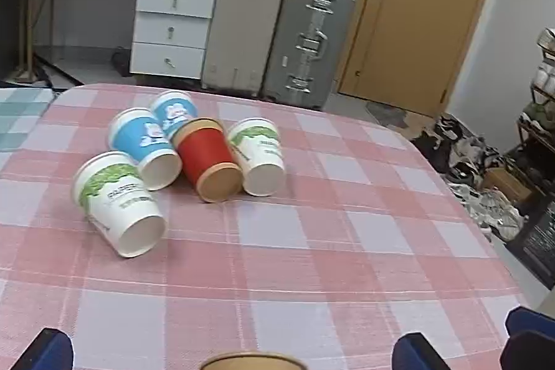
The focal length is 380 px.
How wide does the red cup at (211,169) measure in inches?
2.4 inches
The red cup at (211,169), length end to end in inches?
4.1 inches
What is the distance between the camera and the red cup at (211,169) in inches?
16.3 inches
